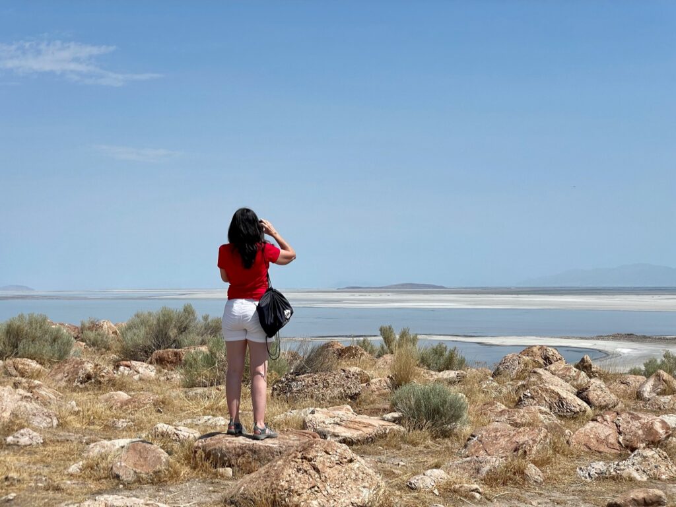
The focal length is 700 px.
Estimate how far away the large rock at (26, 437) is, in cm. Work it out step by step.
Opposite edges: (5, 439), (43, 436)
Physical span ≈ 34.3 cm
Apparent span = √((43 - 5)² + (439 - 436)²) = 38 px
Distance from the camera = focal length · physical span / apparent span = 700 · 34.3 / 38 = 631.8 cm
